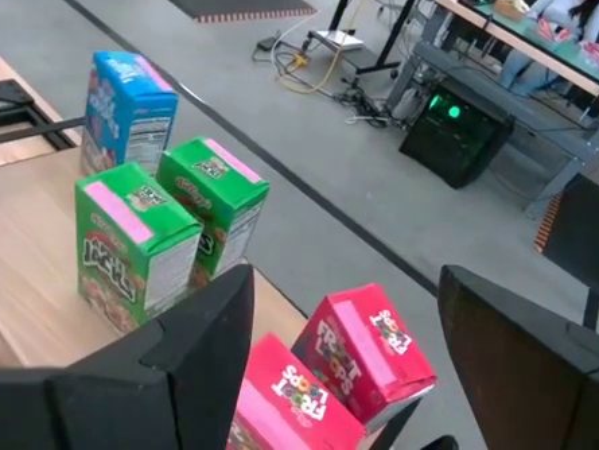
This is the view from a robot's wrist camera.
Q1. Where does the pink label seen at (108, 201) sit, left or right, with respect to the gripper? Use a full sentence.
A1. Measured against the claw, the pink label seen at (108, 201) lies left.

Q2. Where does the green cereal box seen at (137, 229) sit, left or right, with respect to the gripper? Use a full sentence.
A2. Measured against the claw, the green cereal box seen at (137, 229) lies left.

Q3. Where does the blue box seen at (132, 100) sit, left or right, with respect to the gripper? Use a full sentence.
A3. Measured against the claw, the blue box seen at (132, 100) lies left.

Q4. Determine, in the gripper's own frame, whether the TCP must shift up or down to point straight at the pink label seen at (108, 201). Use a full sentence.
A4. In the gripper frame, pointing straight at the pink label seen at (108, 201) requires the gripper to move down.

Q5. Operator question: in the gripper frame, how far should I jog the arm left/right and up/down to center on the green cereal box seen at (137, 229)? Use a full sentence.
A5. Aligning the claw with the green cereal box seen at (137, 229) in the gripper's own frame takes 11.1 cm left and 4.5 cm down.

